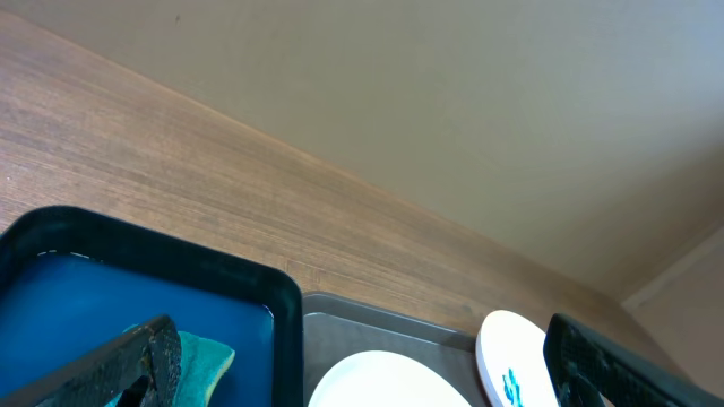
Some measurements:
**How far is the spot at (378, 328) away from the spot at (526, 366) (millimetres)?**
205

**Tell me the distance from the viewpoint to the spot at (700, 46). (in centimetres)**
60.6

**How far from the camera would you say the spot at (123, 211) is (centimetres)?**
31.6

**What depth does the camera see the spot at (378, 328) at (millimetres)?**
369

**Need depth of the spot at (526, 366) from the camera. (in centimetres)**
43.7

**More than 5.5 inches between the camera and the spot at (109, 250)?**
Yes

